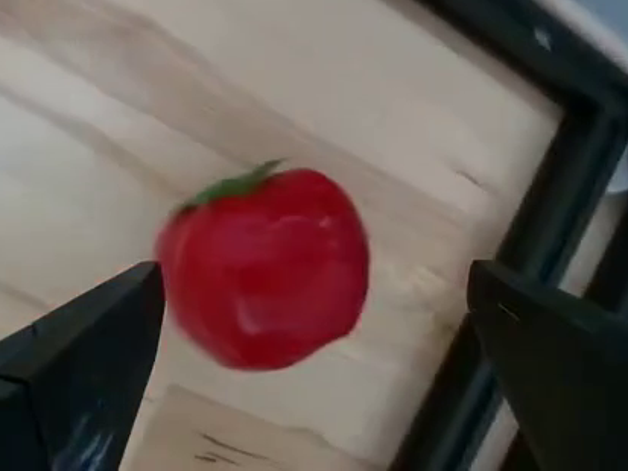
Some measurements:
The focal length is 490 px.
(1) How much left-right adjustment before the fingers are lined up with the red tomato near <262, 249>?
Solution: Maybe 1.3 cm to the left.
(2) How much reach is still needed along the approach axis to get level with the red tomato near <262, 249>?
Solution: It's 2.8 cm.
